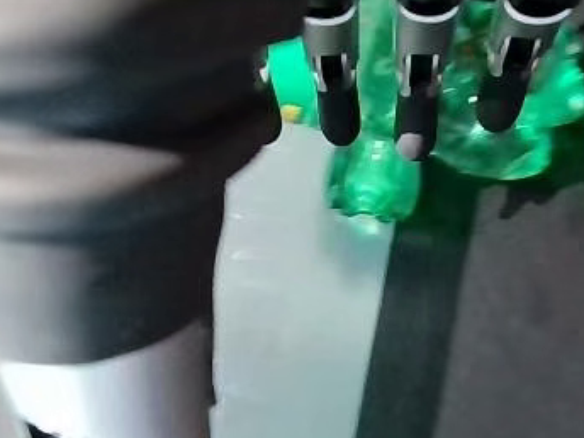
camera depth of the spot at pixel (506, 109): 0.158 m
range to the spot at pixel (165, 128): 0.055 m
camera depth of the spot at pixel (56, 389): 0.063 m
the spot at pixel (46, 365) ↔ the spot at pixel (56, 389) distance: 0.004 m
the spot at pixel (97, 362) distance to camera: 0.062 m
